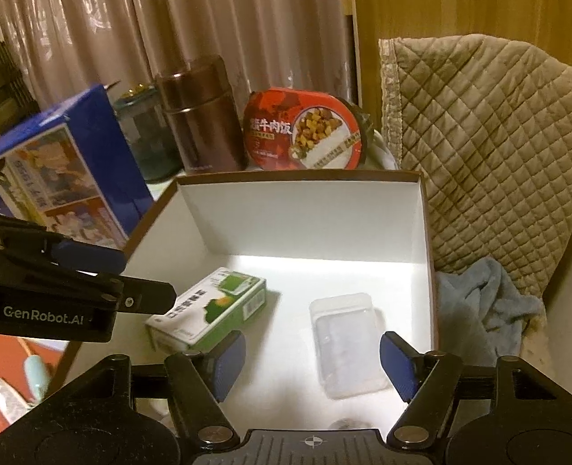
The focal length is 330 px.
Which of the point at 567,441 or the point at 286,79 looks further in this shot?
the point at 286,79

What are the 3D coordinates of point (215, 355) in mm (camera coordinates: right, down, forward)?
(-23, 39, 100)

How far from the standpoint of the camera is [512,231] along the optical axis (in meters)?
0.520

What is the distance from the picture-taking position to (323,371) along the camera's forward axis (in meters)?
0.275

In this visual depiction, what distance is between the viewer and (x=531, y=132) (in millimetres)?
415

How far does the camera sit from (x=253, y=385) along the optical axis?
27.7 cm

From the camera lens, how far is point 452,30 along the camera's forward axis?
0.397m

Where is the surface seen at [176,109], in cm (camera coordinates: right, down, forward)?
(-16.1, -18.1, 45.2)

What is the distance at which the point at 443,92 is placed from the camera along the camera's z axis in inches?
16.75

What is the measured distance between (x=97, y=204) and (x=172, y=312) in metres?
0.187

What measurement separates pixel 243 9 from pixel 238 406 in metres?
1.338

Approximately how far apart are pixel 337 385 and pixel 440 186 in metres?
0.369

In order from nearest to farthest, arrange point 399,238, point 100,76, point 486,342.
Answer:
point 399,238, point 486,342, point 100,76

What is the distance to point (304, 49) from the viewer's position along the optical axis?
1210 millimetres

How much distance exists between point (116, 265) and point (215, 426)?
0.191 m

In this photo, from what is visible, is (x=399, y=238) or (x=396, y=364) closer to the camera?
(x=396, y=364)

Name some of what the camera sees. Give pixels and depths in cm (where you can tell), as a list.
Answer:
- blue printed carton (54, 167): 31.8 cm
- brown thermos (200, 114): 45.3 cm
- glass jar (144, 136)
- blue cloth (484, 306): 47.8 cm
- clear plastic container (347, 342)
- red oval meal box (305, 131): 44.8 cm

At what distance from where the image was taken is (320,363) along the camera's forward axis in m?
0.281
